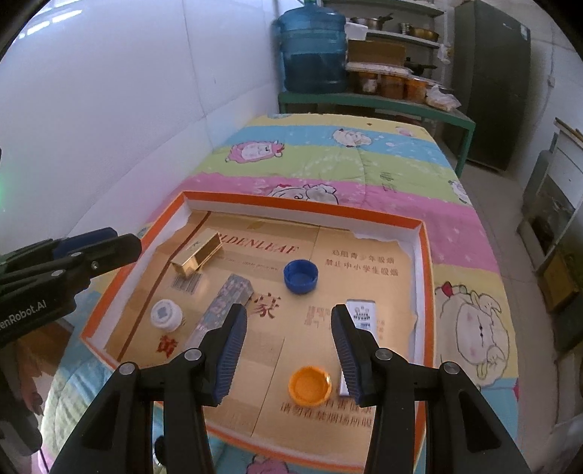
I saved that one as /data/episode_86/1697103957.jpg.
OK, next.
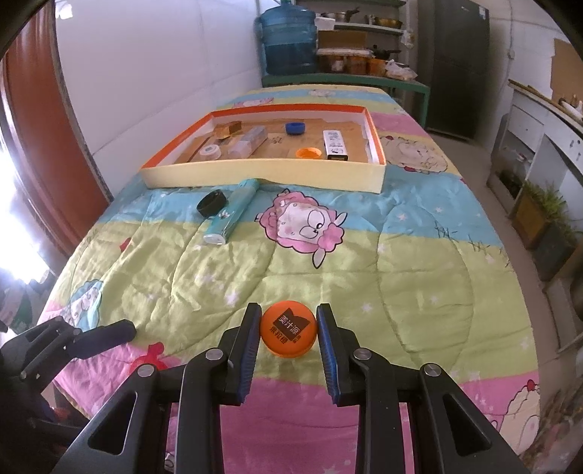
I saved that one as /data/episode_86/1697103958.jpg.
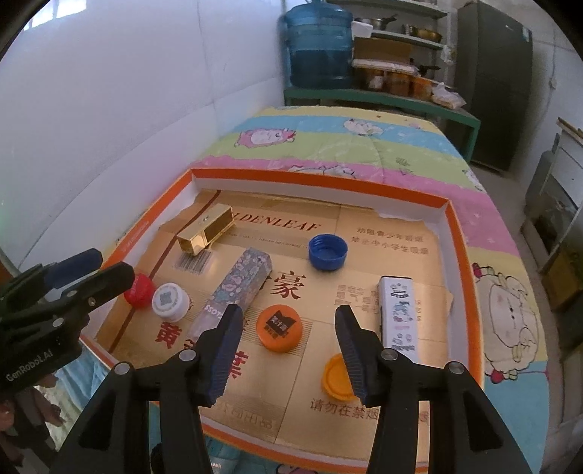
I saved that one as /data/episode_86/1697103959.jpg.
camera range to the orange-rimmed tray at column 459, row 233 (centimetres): 16.2
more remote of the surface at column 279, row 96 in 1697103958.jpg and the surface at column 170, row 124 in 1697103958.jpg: surface at column 279, row 96 in 1697103958.jpg
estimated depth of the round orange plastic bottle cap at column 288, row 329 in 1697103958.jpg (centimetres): 11.0
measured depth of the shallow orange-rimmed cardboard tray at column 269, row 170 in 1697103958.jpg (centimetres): 22.6
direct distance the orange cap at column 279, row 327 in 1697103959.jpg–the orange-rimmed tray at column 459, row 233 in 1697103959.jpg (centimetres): 16.6
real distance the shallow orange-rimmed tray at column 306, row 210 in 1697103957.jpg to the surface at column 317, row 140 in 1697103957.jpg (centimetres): 26.2
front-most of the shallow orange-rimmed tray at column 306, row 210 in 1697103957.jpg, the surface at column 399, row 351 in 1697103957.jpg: surface at column 399, row 351 in 1697103957.jpg
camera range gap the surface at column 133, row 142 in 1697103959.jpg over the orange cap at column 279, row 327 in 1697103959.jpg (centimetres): 11.4
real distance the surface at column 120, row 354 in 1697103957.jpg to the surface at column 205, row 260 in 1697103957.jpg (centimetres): 14.0
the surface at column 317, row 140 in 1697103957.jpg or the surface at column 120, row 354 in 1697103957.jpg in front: surface at column 120, row 354 in 1697103957.jpg
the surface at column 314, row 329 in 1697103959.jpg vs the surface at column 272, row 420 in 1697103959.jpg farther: surface at column 314, row 329 in 1697103959.jpg
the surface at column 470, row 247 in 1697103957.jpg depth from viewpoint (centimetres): 22.6
